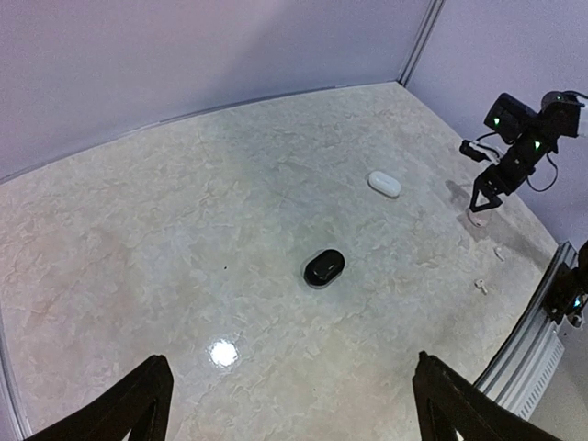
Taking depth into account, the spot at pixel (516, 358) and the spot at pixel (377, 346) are 0.29 m apart.
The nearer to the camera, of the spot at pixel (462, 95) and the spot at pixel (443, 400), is the spot at pixel (443, 400).
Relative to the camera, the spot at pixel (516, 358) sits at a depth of 0.42 m.
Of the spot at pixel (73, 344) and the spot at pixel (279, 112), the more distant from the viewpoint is the spot at pixel (279, 112).
